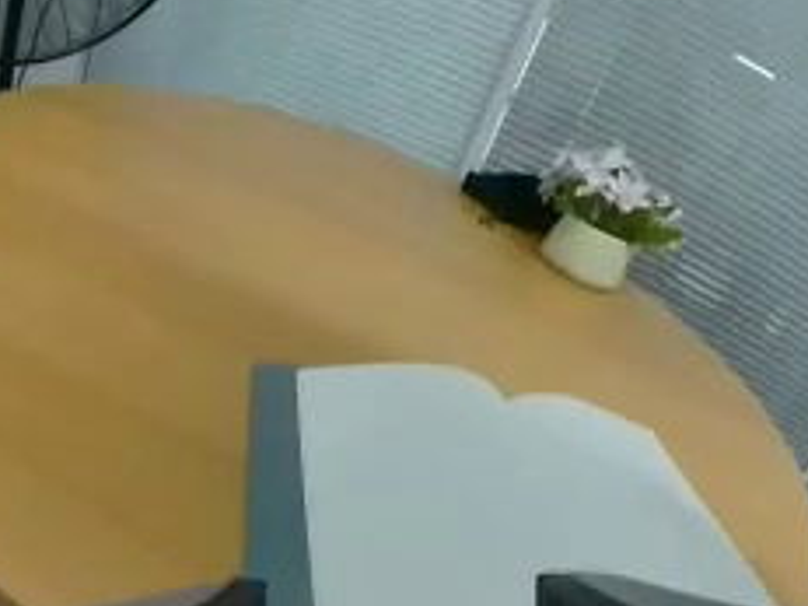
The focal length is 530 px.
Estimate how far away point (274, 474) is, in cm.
22.6
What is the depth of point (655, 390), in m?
0.49
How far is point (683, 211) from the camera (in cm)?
101.4
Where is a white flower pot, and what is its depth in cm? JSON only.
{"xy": [578, 246], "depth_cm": 68.3}
